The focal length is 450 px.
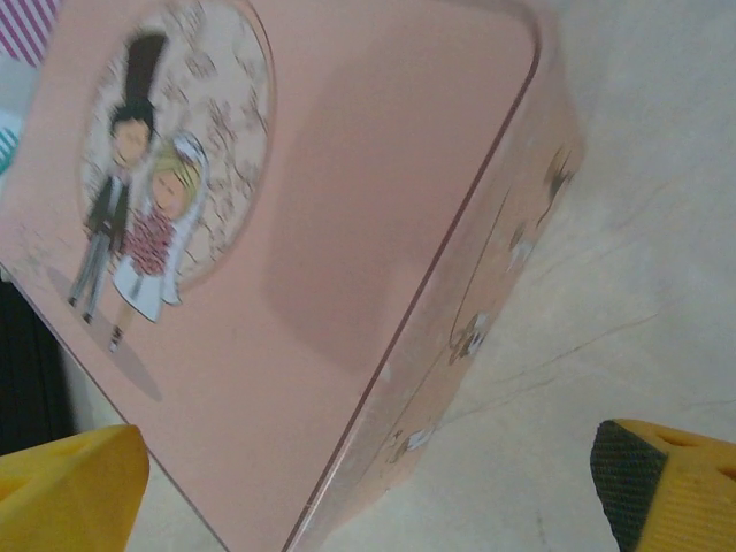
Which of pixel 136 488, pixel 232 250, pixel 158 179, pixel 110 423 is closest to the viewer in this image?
pixel 136 488

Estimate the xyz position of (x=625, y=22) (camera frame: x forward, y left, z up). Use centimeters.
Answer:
(17.1, -10.0, 9.8)

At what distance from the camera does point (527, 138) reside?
11.4cm

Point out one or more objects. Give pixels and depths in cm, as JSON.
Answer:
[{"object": "pink tin", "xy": [345, 231], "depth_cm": 12.7}]

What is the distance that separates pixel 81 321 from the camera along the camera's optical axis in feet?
0.64

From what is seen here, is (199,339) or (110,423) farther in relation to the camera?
(110,423)

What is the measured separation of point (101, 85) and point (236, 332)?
134mm

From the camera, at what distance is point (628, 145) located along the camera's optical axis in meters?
0.17

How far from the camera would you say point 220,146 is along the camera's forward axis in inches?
6.09

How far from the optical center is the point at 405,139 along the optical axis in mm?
119

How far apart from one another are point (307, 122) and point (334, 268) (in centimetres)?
4.5

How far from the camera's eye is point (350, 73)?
0.13 meters

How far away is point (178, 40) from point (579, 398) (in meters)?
0.20

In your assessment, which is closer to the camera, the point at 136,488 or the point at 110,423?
the point at 136,488

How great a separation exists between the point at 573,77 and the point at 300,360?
0.504 feet

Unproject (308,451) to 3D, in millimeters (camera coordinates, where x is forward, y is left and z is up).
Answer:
(129, 15, -50)

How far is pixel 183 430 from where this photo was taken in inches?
6.12

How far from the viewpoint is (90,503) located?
0.08 meters
